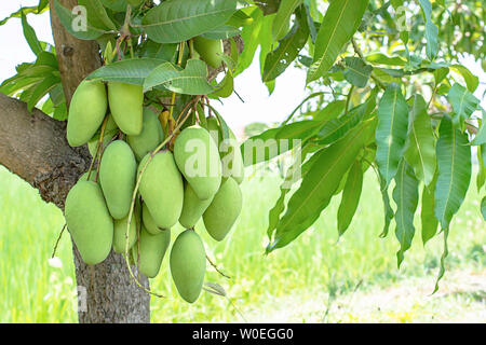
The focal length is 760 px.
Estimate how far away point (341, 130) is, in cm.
154.3
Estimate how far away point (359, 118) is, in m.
1.566
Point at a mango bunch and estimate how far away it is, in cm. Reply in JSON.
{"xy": [158, 184], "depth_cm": 106.1}
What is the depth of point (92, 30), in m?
1.198
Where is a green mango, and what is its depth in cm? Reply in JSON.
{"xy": [89, 221], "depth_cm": 108.5}
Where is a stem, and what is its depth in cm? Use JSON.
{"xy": [137, 188], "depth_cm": 107.1}
